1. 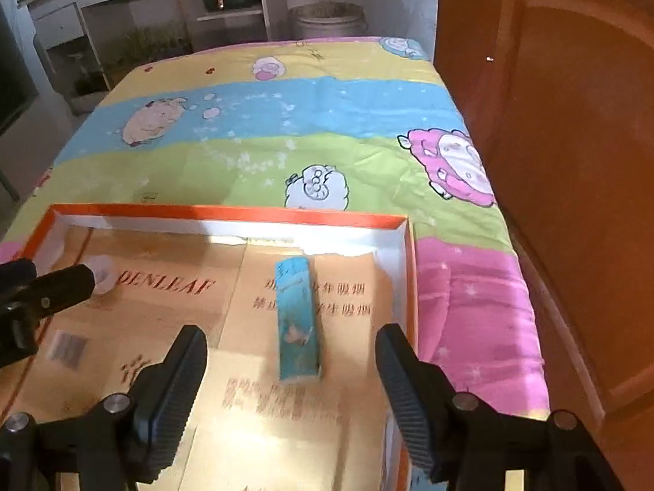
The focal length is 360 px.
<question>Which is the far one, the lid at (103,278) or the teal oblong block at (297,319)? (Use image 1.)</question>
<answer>The lid.</answer>
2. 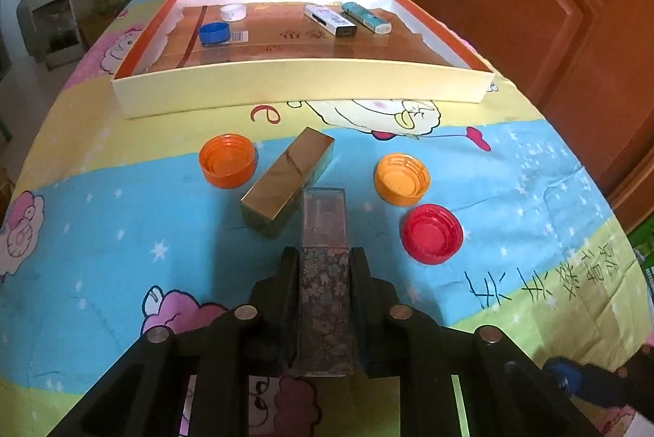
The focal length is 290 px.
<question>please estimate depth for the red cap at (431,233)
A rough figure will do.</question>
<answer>Approximately 141 millimetres.</answer>
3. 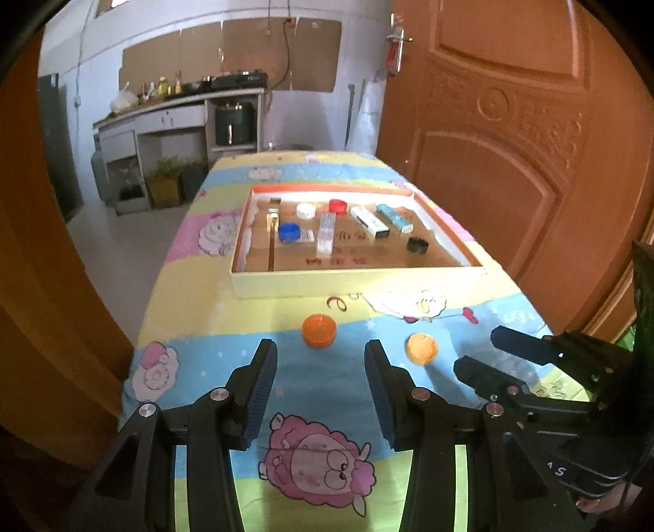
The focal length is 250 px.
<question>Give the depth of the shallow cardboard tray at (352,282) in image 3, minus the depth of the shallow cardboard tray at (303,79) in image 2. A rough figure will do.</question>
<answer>72 millimetres.</answer>
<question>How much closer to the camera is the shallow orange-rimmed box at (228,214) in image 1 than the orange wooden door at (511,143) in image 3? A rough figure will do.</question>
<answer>172 millimetres.</answer>
